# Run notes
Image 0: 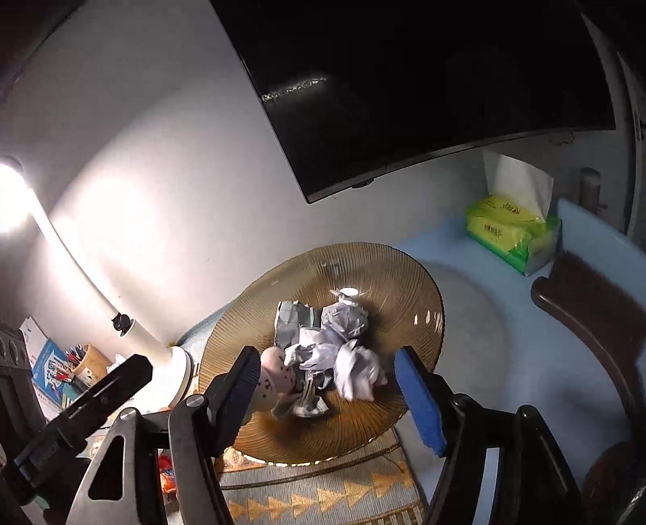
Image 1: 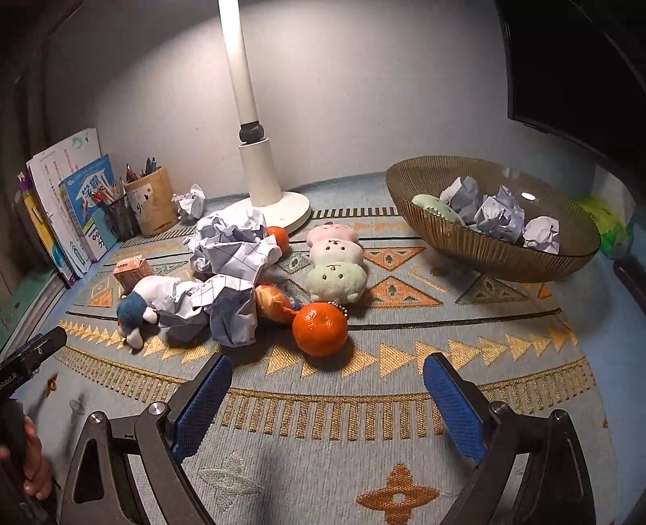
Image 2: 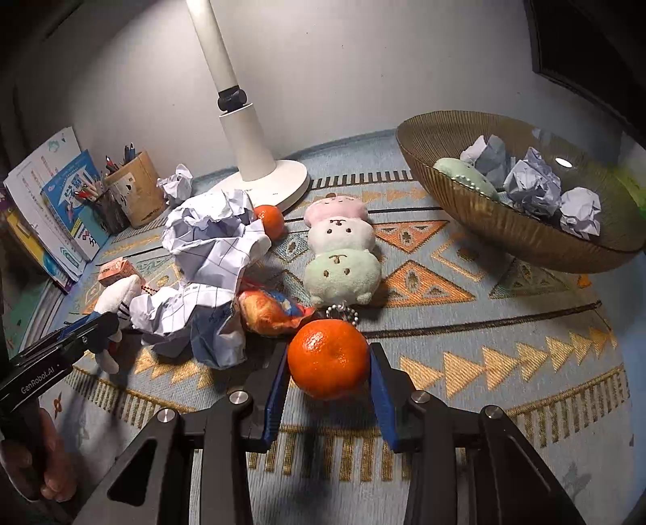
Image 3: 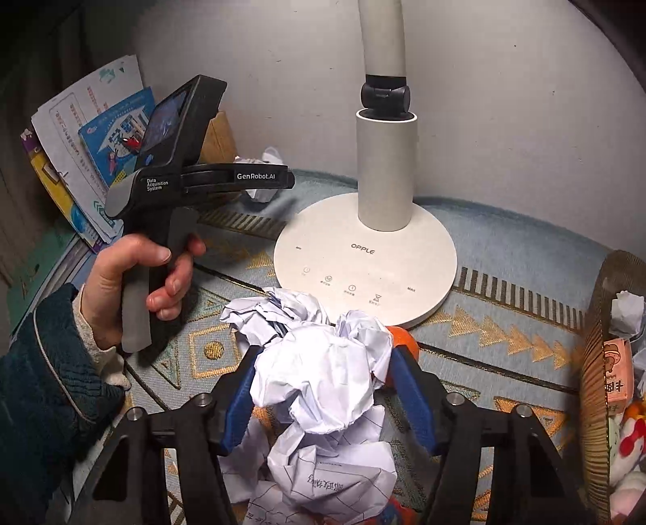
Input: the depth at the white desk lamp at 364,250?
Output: 20.2 cm.
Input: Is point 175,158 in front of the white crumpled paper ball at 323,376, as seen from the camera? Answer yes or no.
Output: No.
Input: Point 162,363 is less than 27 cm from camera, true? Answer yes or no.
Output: Yes.
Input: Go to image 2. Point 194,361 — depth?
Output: 16.3 cm.
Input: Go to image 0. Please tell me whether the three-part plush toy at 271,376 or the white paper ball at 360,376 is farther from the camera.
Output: The three-part plush toy.
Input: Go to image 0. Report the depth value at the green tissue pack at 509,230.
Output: 26.0 cm.
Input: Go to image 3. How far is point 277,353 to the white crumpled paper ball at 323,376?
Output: 2.1 cm.
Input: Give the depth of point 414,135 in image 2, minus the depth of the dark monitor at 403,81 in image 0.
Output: 4.0 cm.
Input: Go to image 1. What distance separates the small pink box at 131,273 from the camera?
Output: 24.0 cm.
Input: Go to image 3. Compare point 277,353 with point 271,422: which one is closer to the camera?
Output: Point 277,353.
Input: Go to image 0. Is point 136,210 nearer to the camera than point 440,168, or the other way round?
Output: Point 136,210.
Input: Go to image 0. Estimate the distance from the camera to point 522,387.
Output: 16.9 cm.
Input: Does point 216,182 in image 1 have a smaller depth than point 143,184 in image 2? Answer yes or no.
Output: No.
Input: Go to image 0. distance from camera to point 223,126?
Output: 26.2 cm.
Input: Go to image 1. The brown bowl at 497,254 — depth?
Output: 15.0 cm.
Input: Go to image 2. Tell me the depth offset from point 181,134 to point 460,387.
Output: -19.2 cm.
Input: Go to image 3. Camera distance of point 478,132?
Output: 16.6 cm.
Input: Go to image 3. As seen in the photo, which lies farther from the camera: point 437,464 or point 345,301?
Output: Point 345,301.
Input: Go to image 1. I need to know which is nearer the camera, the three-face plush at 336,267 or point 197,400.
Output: Point 197,400.
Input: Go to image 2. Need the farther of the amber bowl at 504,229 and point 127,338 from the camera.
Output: Point 127,338.
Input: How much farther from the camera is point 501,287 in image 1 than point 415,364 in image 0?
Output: 10.6 cm.
